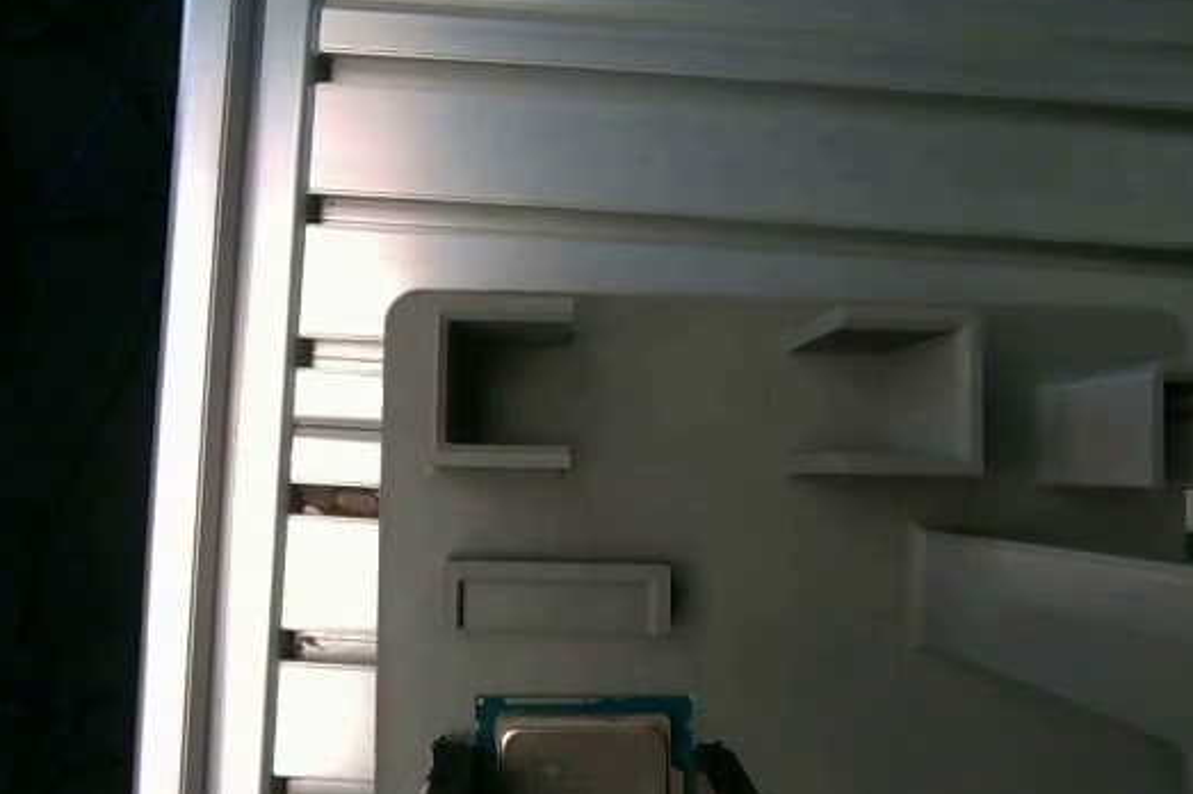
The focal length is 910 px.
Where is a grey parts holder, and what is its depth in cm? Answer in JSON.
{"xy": [897, 368], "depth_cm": 23.5}
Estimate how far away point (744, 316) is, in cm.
24.2
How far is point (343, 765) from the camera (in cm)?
24.5
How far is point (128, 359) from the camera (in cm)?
107.2
